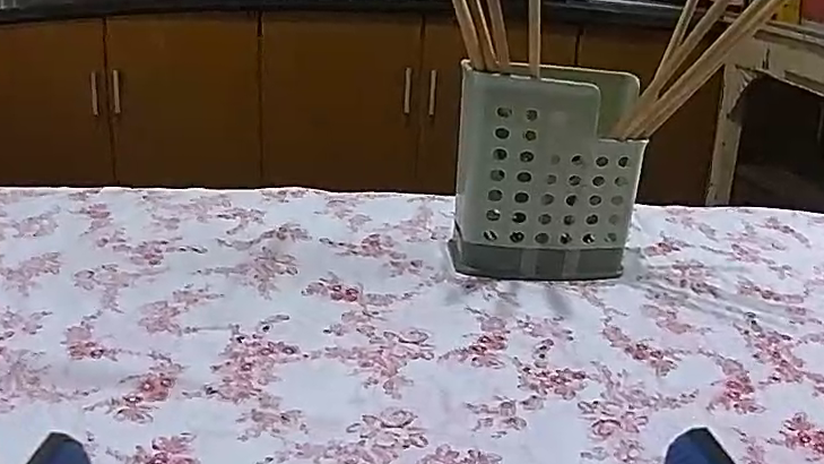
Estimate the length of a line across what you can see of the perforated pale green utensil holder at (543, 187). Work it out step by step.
Actual span ≈ 13.2 cm
Opposite edges: (457, 167), (638, 180)
Apparent span = √((638 − 457)² + (180 − 167)²) = 181 px
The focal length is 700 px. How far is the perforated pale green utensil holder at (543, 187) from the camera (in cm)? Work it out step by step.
Distance from the camera = focal length × actual span / apparent span = 700 × 13.2 / 181 = 51.0 cm
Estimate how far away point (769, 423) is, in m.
0.335
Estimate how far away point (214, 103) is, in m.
1.629
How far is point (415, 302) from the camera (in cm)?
45.6
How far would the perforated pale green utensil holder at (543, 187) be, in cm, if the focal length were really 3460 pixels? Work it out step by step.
Distance from the camera = focal length × actual span / apparent span = 3460 × 13.2 / 181 = 252.3 cm
